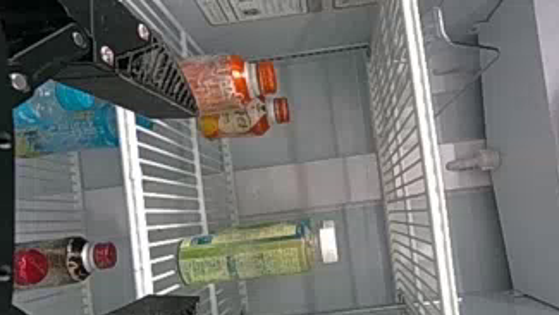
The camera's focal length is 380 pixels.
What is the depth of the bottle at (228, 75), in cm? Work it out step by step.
Physical span ~ 6.0 cm
Endpoints: (226, 55), (233, 110)
Span in pixels = sqrt((233 - 226)**2 + (110 - 55)**2) = 55 px
Depth = focal length * physical span / span in pixels = 380 * 6.0 / 55 = 41.5 cm
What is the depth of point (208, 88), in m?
0.417
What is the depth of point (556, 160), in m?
0.479
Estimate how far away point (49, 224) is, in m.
0.635
